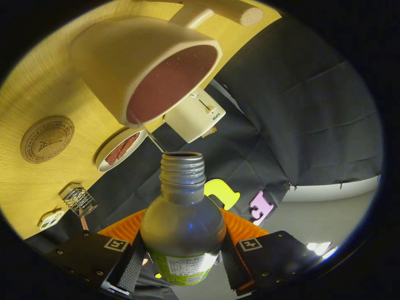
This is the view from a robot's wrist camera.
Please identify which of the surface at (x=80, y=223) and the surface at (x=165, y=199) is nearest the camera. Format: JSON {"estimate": "surface at (x=165, y=199)"}
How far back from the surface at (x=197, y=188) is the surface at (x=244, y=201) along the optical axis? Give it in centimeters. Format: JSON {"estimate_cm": 81.7}
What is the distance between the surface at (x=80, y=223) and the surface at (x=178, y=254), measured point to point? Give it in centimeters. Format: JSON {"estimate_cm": 81.8}
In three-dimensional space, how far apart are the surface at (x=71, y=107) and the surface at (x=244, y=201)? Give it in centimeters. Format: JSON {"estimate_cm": 105.8}
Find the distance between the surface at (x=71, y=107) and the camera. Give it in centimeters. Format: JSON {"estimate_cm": 9.9}
